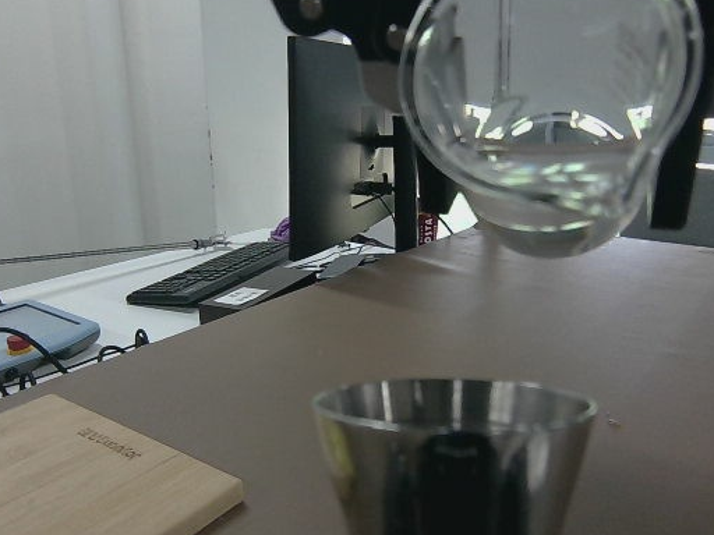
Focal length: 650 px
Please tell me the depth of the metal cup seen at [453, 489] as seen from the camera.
Roughly 0.121 meters
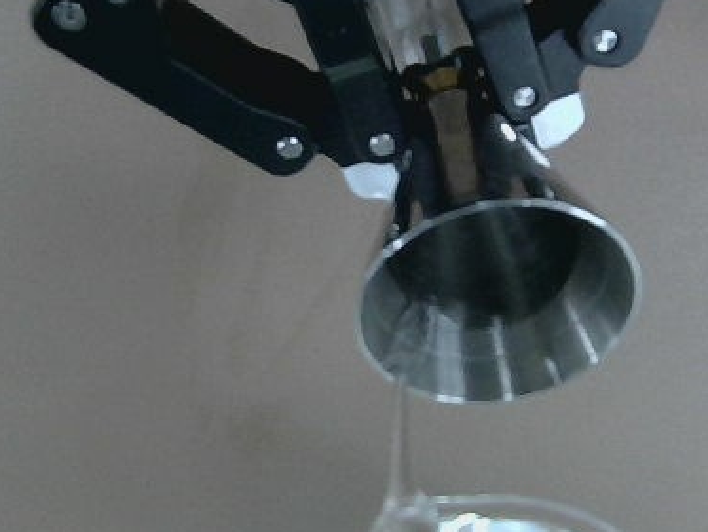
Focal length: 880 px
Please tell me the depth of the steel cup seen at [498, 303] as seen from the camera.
Roughly 0.165 meters
